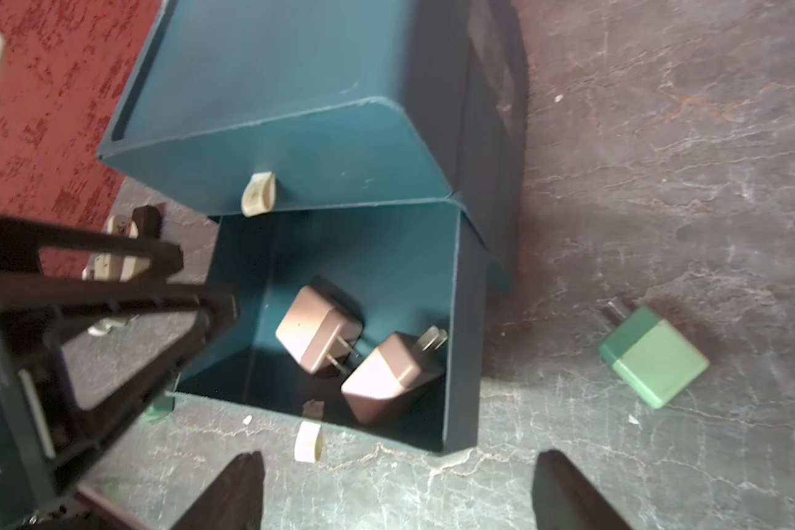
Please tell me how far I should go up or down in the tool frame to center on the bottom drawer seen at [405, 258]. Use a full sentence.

The gripper's vertical error to the bottom drawer seen at [405, 258], expressed in its own frame, is 5.0 cm down.

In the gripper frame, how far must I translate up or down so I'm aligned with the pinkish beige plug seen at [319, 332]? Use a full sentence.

The up/down offset of the pinkish beige plug seen at [319, 332] from the tool axis, in the end effector's frame, is 8.0 cm down.

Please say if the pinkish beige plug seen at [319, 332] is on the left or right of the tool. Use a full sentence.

Compared with the jaws, the pinkish beige plug seen at [319, 332] is off to the left.

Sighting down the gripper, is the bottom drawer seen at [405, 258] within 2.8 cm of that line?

no

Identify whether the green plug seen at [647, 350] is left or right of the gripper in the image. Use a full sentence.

The side of the gripper that the green plug seen at [647, 350] is on is the right.

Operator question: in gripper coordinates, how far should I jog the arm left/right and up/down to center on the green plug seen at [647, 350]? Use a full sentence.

The in-plane displacement from the gripper axis to the green plug seen at [647, 350] amounts to 15.3 cm right and 7.9 cm down.

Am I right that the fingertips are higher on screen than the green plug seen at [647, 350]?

No.

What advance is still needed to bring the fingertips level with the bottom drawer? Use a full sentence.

In the pointing direction, the distance still to close between the jaws and the bottom drawer is 19.0 cm.

